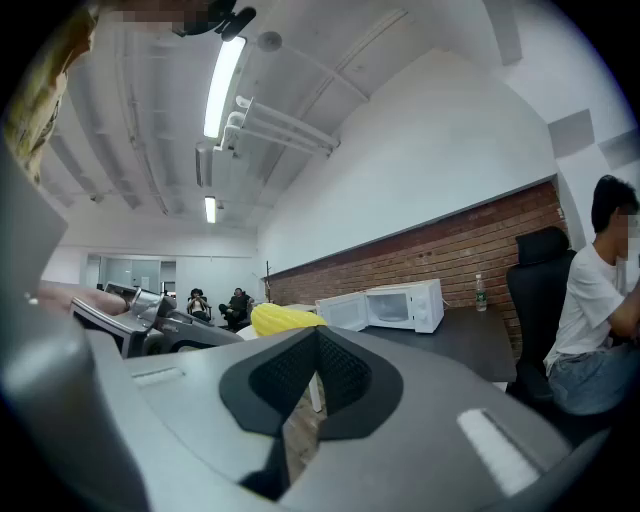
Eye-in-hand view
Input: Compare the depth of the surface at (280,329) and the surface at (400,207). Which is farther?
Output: The more distant is the surface at (400,207).
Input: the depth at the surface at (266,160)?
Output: The camera is 2.33 meters from the surface at (266,160).
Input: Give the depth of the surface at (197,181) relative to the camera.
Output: Somewhere near 1.88 meters.
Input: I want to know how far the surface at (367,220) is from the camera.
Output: I'd estimate 1.40 meters.
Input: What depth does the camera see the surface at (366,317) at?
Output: 0.95 meters, roughly.
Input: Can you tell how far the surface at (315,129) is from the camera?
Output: 1.50 meters from the camera.
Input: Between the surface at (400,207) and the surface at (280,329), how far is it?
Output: Approximately 1.27 meters.
